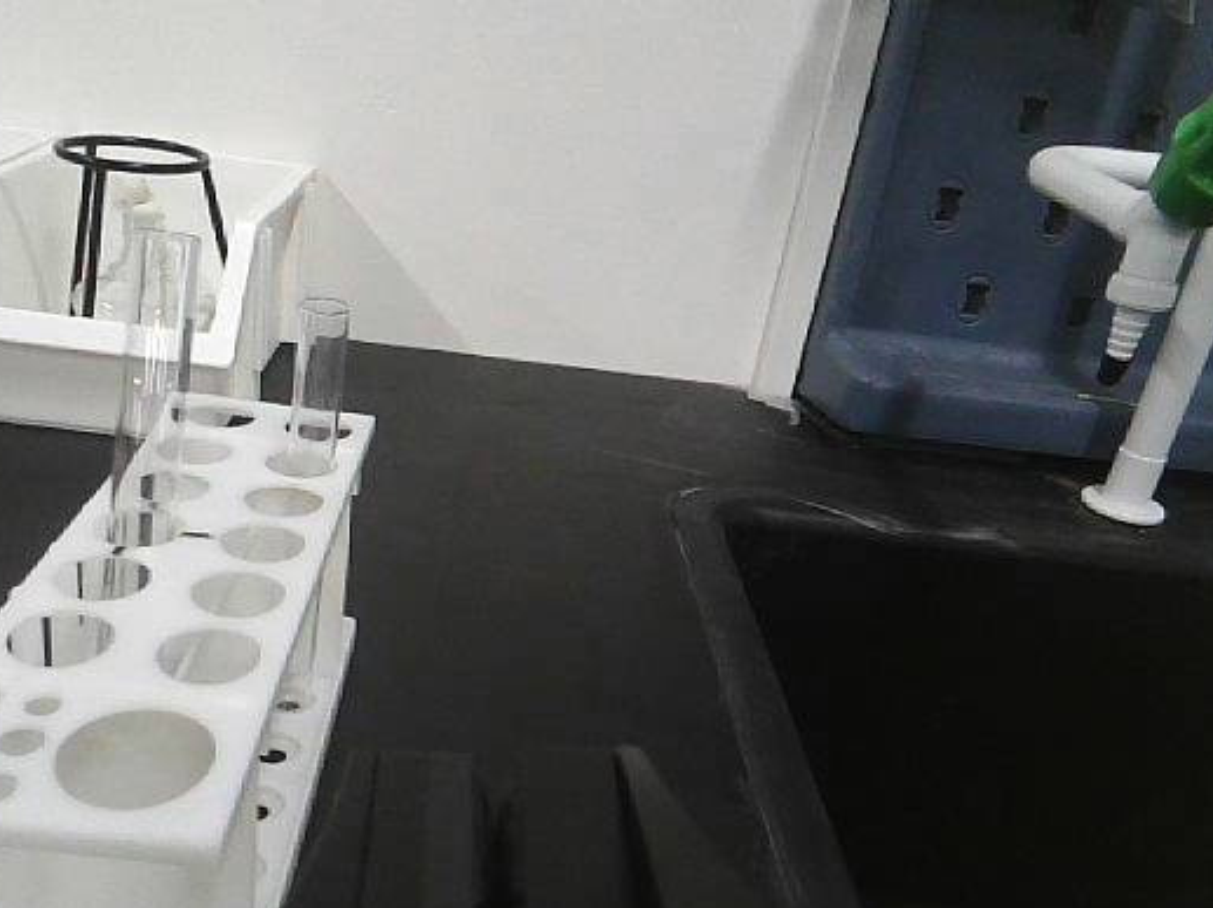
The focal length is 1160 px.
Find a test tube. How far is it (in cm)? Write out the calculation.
Position in the image: (158, 329)
Endpoints: (140, 544), (166, 233)
Size in the image = sqrt((166 - 140)^2 + (544 - 233)^2) = 312 px
Actual size: about 8.0 cm
Distance from the camera = focal length * actual size / size in the image = 1160 * 8.0 / 312 = 29.7 cm
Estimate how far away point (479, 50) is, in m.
0.720
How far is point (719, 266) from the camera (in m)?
0.773
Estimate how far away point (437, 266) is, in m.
0.779
